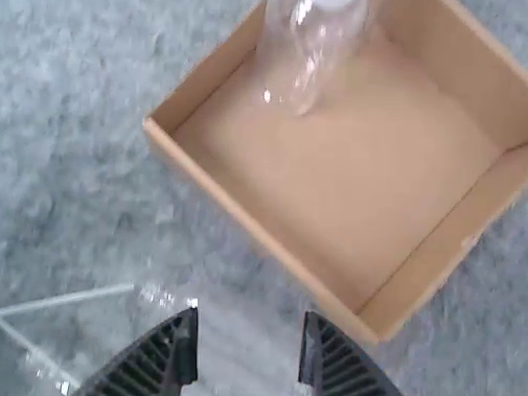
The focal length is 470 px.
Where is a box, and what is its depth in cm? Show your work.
Location: (254, 235)
Endpoints: (255, 239), (477, 20)
Size in the image = sqrt((477 - 255)**2 + (239 - 20)**2) = 312 px
True size ~ 16.4 cm
Depth = focal length * true size / size in the image = 470 * 16.4 / 312 = 24.7 cm
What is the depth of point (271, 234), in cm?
27.8
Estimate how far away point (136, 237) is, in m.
0.270
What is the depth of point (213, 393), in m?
0.268
